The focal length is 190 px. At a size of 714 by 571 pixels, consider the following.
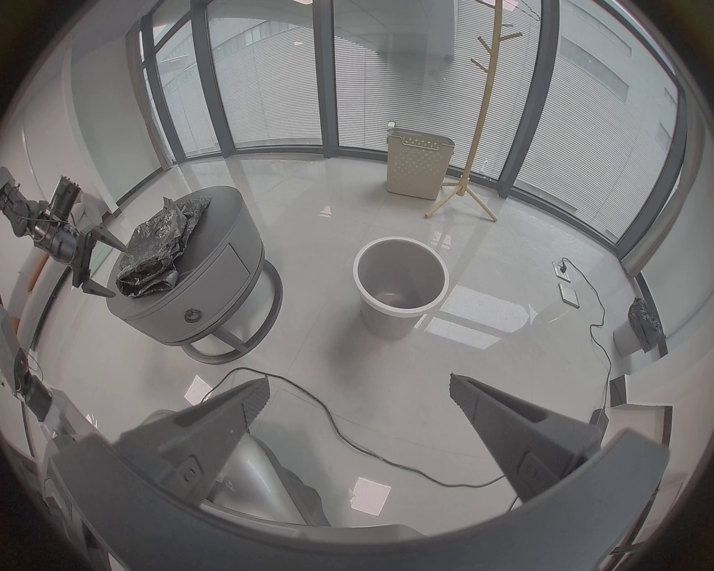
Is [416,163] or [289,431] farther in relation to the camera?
[416,163]

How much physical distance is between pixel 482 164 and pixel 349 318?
1.546 m

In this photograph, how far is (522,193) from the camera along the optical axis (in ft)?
3.687

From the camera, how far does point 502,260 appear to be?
0.797 metres

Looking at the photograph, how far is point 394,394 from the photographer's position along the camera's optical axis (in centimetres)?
49.4

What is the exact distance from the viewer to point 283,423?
445 mm

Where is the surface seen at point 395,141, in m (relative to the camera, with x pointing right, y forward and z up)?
(0.201, 0.857, 0.746)

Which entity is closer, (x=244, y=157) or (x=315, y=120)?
(x=315, y=120)

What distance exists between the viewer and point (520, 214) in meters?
1.056

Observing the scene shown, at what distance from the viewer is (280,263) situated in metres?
0.788

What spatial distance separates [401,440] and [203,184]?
2329 mm

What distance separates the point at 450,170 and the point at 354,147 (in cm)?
84.3

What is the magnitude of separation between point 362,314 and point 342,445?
40.1 centimetres

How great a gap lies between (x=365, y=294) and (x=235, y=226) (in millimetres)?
335

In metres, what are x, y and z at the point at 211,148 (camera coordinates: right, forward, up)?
(-2.014, 1.909, 1.875)

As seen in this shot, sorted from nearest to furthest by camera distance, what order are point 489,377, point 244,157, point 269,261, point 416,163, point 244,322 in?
point 489,377 → point 244,322 → point 269,261 → point 416,163 → point 244,157

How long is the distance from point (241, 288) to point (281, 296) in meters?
0.237

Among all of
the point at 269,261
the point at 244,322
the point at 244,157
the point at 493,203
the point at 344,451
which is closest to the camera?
the point at 344,451

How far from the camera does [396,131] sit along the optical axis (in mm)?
954

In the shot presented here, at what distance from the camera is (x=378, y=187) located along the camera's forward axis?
3.820 feet

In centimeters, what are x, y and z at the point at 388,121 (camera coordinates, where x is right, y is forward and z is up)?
(24.5, 121.4, 127.6)

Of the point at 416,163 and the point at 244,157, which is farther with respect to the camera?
the point at 244,157

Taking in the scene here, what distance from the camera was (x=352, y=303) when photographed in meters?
0.673
